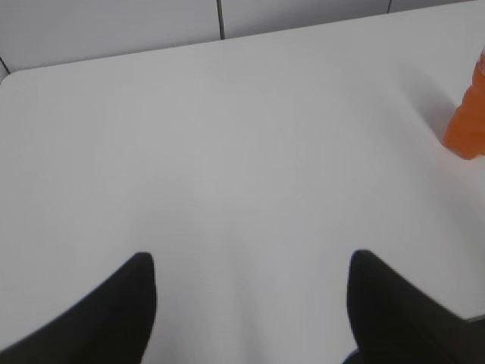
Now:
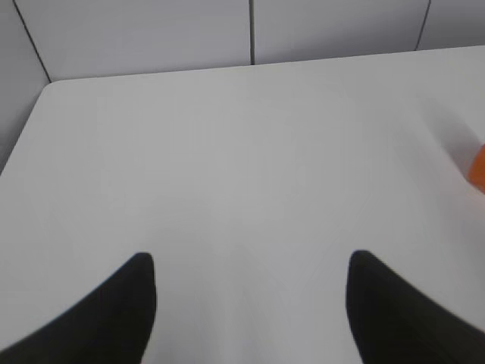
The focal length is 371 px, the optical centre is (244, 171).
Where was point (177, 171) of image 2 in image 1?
[153, 159]
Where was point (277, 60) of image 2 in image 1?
[249, 32]
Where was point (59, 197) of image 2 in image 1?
[32, 197]
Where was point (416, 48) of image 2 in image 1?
[388, 10]
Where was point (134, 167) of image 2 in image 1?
[108, 158]
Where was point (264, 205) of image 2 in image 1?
[245, 188]
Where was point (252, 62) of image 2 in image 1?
[222, 36]
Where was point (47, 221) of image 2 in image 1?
[22, 223]
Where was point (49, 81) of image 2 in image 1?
[8, 72]
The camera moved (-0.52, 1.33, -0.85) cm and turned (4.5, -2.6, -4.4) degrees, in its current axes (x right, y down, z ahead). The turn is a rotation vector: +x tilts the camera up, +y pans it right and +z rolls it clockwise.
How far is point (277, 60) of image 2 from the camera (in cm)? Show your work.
Match in image 1: (249, 32)
Lens distortion: small
Corrected for the turn = (249, 32) rotated by (-4.5, 2.6, 4.4) degrees = (275, 65)
Shift in y = 65 - 60 = 5 px, too small to triangulate
Depth by eye ≈ 64.1 cm
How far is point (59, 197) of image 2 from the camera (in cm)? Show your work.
Match in image 1: (32, 197)
Lens distortion: small
Corrected for the turn = (32, 197) rotated by (-4.5, 2.6, 4.4) degrees = (50, 210)
Shift in y = 210 - 197 = 13 px
Pixels from centre = 210 - 171 = 39 px
Depth = (focal length × move down - pixels from centre × move ahead) / shift = (371 × 1.33 - 39 × (-0.85)) / 13 = (493.43 - (-33.15)) / 13 = 526.58 / 13 = 40.5 cm
